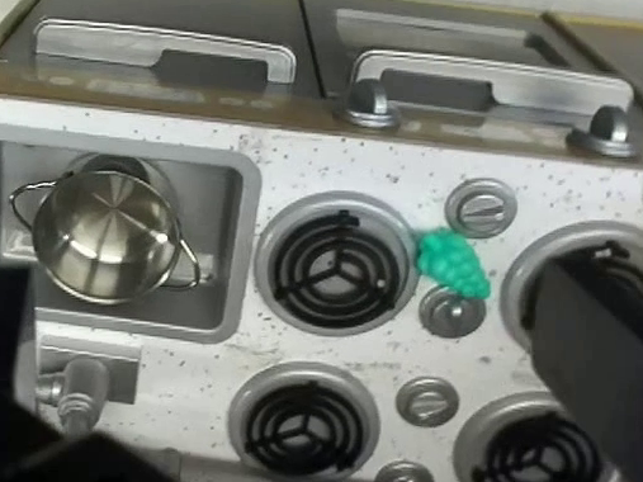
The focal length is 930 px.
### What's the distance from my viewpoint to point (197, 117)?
76.5 cm

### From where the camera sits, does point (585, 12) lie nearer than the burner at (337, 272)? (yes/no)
no

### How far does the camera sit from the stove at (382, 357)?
85.2 cm

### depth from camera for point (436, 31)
114.9 cm

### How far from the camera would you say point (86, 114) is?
75.6 cm

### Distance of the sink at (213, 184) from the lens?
80.0 cm

